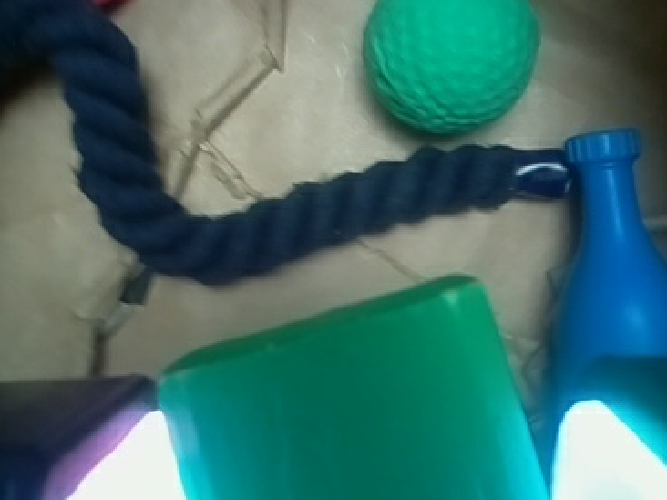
Is a round dimpled green ball in the frame? yes
Which sits further from the lens, pixel (308, 260) or pixel (108, 146)? pixel (308, 260)
What's the depth of the blue bottle in this frame? (Use "null" if it's out of view.) approx. 5.4 inches
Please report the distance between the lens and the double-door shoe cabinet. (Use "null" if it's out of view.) null
